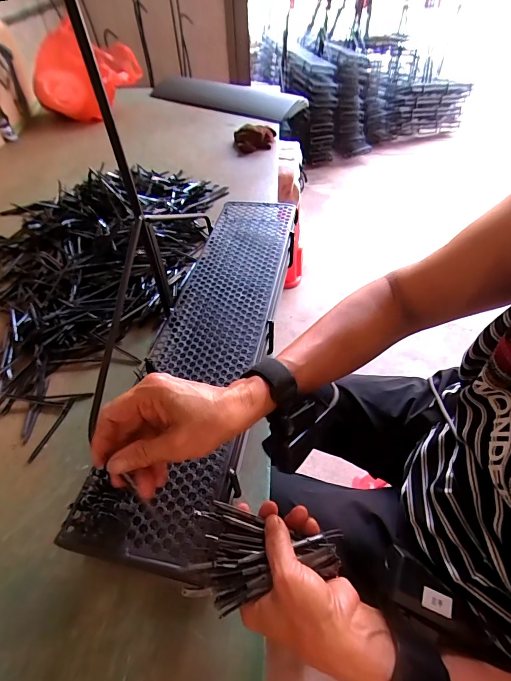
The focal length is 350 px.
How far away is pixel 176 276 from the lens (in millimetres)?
631

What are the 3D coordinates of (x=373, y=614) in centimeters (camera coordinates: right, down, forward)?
(8.5, 19.6, 25.0)

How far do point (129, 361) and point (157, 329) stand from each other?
7.2 centimetres

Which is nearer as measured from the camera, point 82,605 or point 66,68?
point 82,605

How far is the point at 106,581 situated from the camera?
0.370 metres

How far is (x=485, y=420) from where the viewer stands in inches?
12.09

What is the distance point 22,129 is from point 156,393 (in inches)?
49.16

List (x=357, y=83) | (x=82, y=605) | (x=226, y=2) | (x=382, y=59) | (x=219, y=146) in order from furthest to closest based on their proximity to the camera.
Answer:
(x=382, y=59) → (x=357, y=83) → (x=226, y=2) → (x=219, y=146) → (x=82, y=605)

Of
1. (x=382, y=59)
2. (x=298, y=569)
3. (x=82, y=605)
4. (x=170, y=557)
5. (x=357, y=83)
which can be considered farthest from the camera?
(x=382, y=59)

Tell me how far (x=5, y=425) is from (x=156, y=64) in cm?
163.0

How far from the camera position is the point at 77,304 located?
57.5 cm

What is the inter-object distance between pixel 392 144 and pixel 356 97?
18.28 inches

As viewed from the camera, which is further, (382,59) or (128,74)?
(382,59)

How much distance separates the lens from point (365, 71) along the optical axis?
163.8 cm

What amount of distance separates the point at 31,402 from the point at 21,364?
0.075 meters

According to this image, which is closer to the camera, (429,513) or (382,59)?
(429,513)

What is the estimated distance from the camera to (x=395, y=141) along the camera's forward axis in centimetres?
205.9

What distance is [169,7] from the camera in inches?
47.97

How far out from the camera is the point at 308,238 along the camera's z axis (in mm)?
1515

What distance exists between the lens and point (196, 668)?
0.321m

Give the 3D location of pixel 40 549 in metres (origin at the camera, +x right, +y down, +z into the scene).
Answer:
(-0.240, 0.234, 0.389)

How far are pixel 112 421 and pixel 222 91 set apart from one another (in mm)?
1294

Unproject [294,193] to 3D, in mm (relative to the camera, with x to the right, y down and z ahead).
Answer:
(126, -478, 1117)
